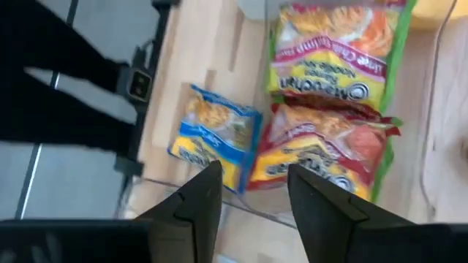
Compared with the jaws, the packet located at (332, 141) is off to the right.
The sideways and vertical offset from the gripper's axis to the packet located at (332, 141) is 8.0 cm right and 2.9 cm down.
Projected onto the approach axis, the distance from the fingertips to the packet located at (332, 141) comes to 10.8 cm.
